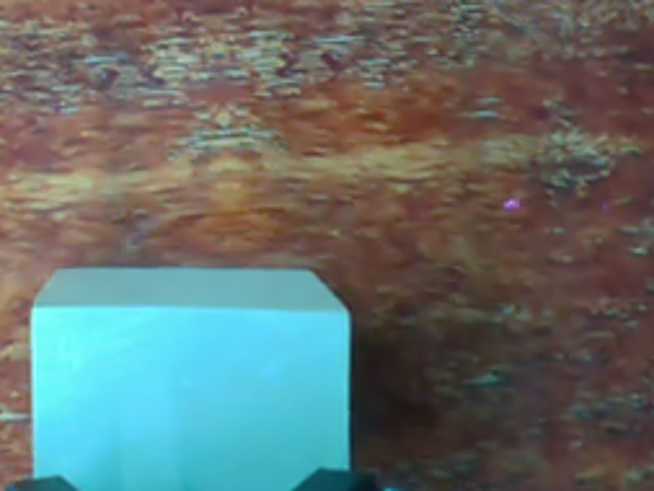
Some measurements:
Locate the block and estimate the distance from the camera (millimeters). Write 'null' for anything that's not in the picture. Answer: (187, 386), 177 mm
